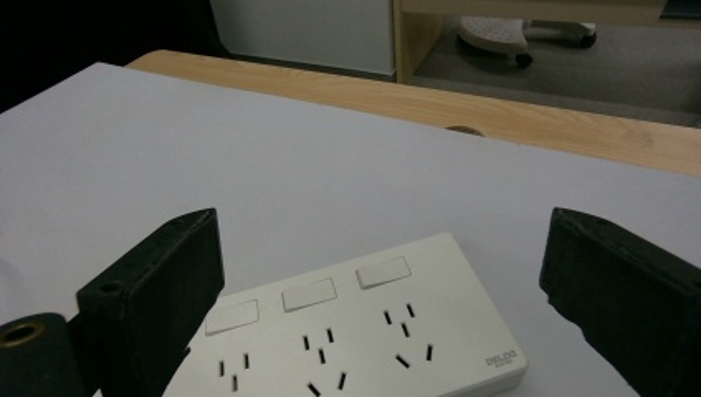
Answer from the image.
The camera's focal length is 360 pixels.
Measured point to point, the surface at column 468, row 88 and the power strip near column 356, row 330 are 57.8 inches apart.
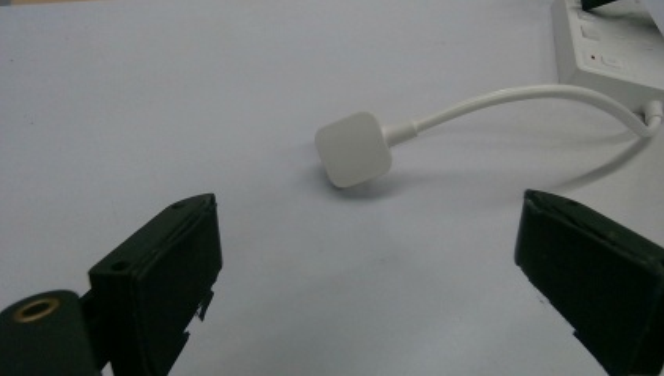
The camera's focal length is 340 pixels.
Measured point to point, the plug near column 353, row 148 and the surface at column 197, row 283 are 4.8 inches apart.
